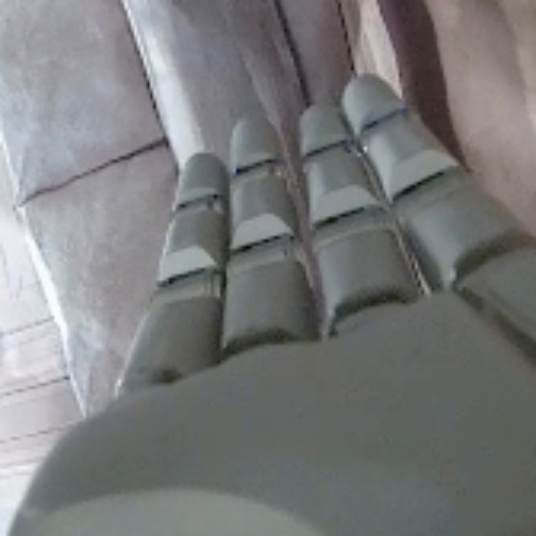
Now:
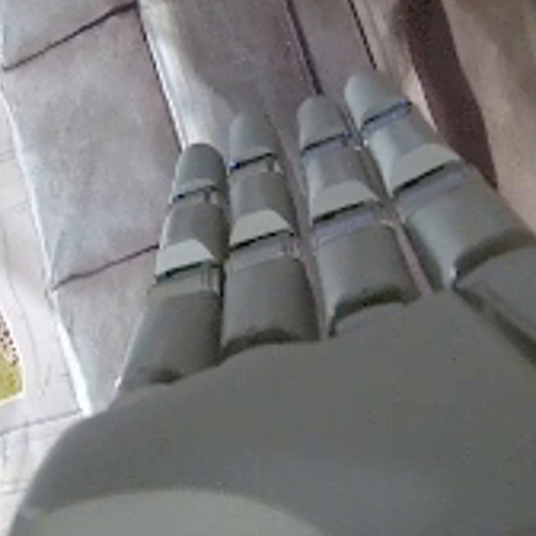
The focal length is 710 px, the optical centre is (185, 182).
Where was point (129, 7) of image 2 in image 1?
out of view
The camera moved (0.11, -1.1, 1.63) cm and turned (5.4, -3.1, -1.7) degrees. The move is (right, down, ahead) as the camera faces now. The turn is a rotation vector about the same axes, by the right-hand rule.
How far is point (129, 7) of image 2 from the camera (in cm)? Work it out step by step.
In image 1: out of view, so can't triangulate
Depth by eye ≈ 60.0 cm
